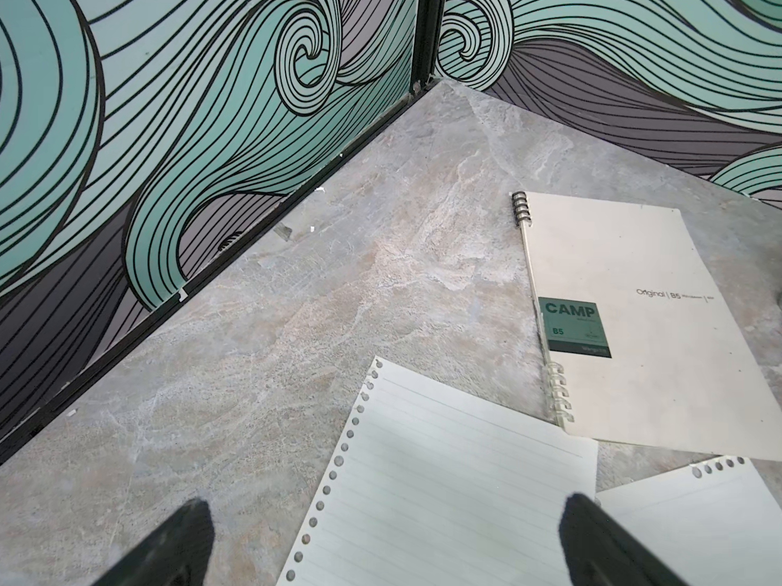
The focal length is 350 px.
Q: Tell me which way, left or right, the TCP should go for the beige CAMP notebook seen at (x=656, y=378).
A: Right.
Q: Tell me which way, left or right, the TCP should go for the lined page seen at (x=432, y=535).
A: Right.
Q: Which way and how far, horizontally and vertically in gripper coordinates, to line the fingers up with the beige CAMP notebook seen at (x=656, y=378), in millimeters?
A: Right 228 millimeters; down 96 millimeters.
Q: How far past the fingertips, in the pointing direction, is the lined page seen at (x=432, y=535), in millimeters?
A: 79 millimeters.
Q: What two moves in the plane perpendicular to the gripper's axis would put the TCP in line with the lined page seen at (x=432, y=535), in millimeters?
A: Right 30 millimeters; down 138 millimeters.
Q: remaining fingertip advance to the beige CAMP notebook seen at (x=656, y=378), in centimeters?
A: 17.7 centimeters.
